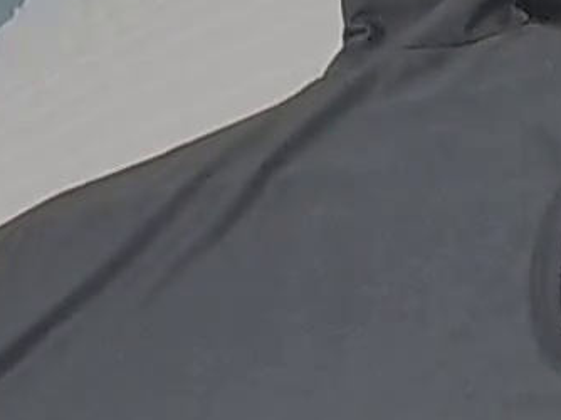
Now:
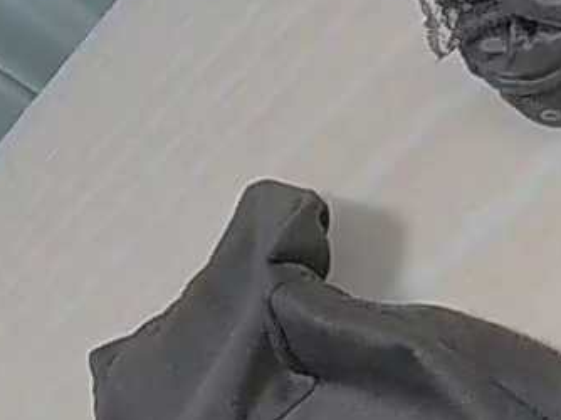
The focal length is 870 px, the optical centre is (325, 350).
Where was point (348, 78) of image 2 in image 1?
out of view
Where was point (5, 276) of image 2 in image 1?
out of view
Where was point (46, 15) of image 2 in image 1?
out of view
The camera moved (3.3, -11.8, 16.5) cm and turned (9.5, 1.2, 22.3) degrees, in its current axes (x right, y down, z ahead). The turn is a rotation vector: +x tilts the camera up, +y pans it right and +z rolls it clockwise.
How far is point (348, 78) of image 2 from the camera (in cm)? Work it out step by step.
Same point in image 1: out of view, so can't triangulate
Estimated depth ≈ 41.6 cm
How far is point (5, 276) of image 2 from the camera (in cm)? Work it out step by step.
Same point in image 1: out of view, so can't triangulate
Estimated depth ≈ 77.9 cm
